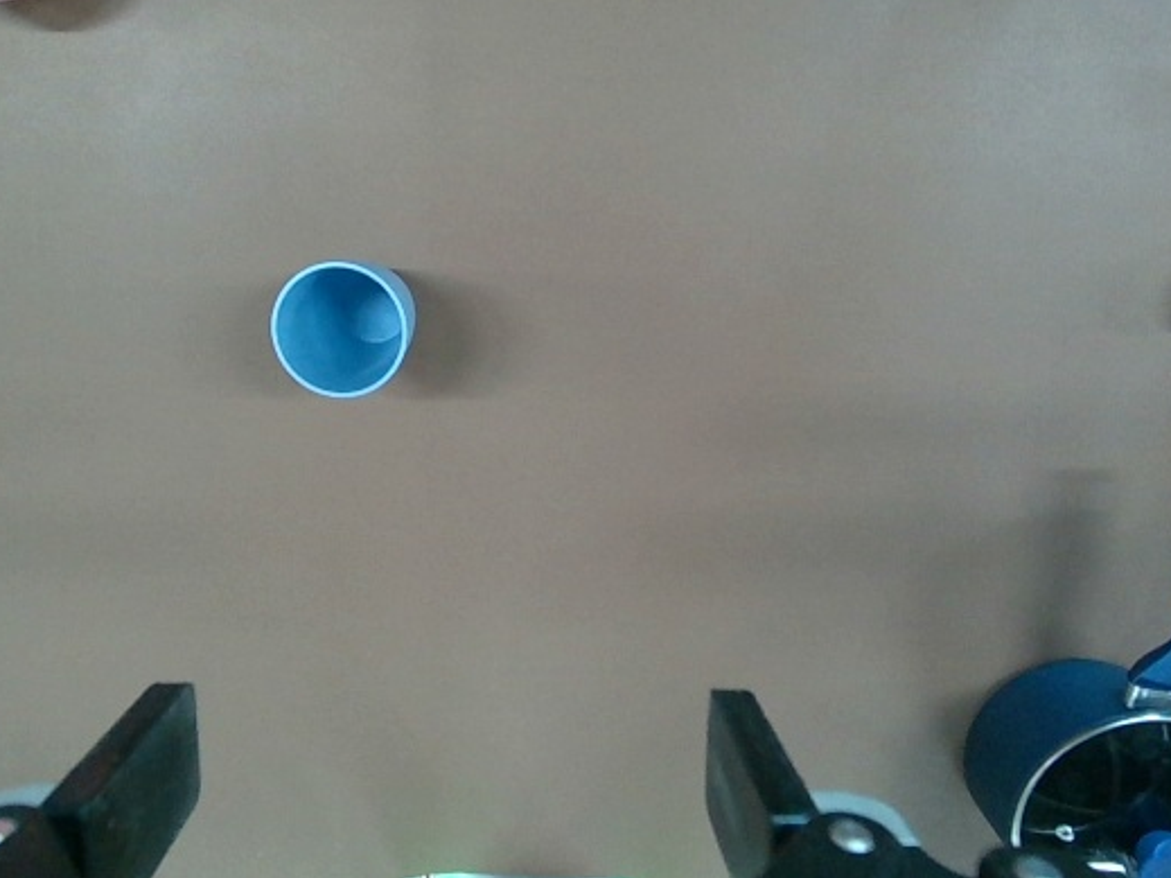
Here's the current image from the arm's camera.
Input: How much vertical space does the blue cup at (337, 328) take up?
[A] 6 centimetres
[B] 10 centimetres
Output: [B] 10 centimetres
